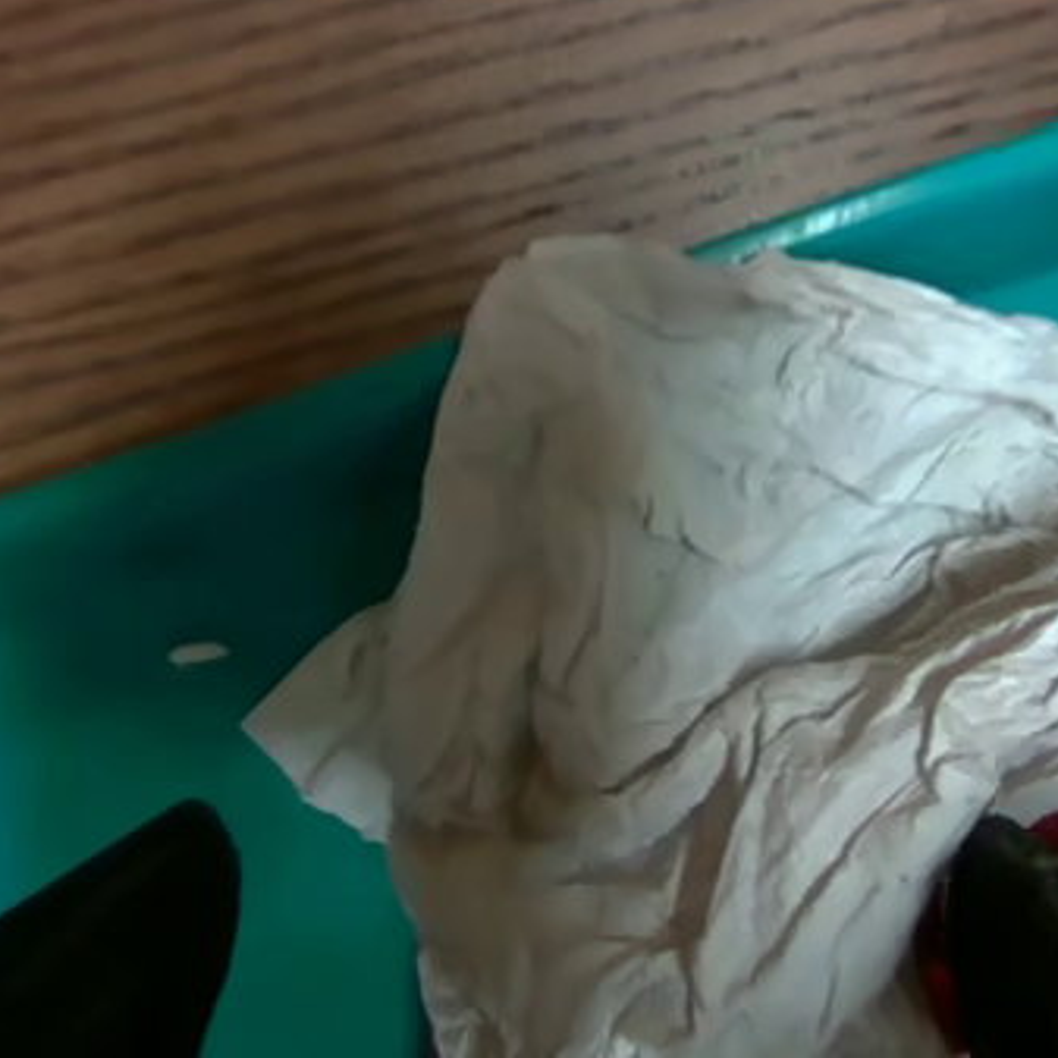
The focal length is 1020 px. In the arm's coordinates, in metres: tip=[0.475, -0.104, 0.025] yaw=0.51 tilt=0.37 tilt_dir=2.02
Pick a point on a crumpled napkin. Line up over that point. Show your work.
Crumpled napkin: at (786, 620)
Where the gripper would land: (586, 857)
Error right in the picture ≈ 0.018 m
Error up in the picture ≈ 0.023 m
Picture right, in the arm's axes = (cos(yaw), sin(yaw)) = (cos(0.51), sin(0.51)) = (0.873, 0.488)
Picture up, in the arm's axes = (-sin(yaw), cos(yaw)) = (-0.488, 0.873)
Move = error right * picture right + error up * picture up = 0.018 * (0.873, 0.488) + 0.023 * (-0.488, 0.873) = (0.004, 0.029) m
Target = tip + move = (0.475, -0.104) + (0.004, 0.029) = (0.479, -0.075) m
Distance to move = sqrt(0.004^2 + 0.029^2) = 0.029 m
Lined up before moving (within 0.02 m)? 0.029 >= 0.02, so no
